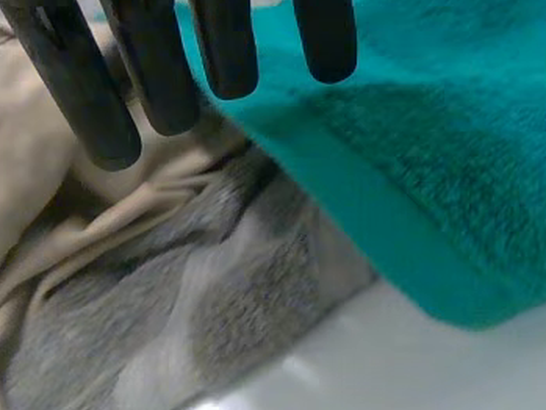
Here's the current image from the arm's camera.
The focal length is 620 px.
Is the point at (307, 265) more distant from the camera than 10 centimetres? Answer in JSON. -> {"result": true}
How far does the camera sit from the point at (124, 243)? [centimeters] Answer in JSON. -> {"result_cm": 28.1}
I'd like the distance from the camera to the point at (507, 343). [centimeters] Answer in JSON. -> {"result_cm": 15.0}
How far are the point at (282, 351) and the point at (307, 265) from each other? [centimeters] Answer in JSON. -> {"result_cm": 3.2}
If I'm looking through this camera, how far away is the point at (58, 127)? [centimeters] Answer in JSON. -> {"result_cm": 25.0}
Quick one: depth of the point at (520, 329)? [centimeters] Answer in JSON. -> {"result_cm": 15.1}
How far is the point at (121, 258) from me, looking through this camera? [centimeters] Answer in JSON. -> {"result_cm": 28.2}
Is the point at (282, 351) less than 30 centimetres away from where the picture was taken? Answer in JSON. -> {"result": true}
